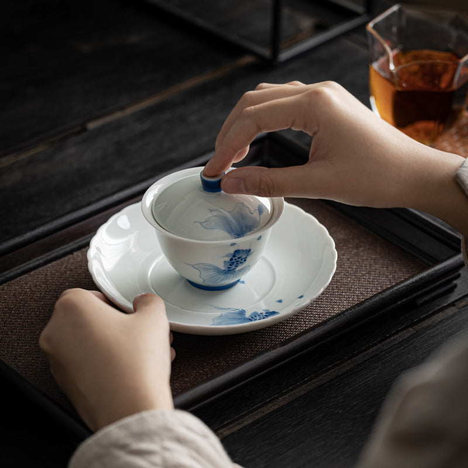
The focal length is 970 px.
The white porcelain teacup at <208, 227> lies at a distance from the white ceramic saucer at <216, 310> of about 5.6 centimeters.
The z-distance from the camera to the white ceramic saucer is 62.2 centimeters.
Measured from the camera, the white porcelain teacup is 60.4 centimeters away.
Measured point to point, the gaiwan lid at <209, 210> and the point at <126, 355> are 12.0 centimeters apart.
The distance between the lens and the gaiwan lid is 60.7 centimeters.
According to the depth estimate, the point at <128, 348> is 53.4 centimeters from the camera.
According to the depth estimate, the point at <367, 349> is 61.7 centimeters from the camera.
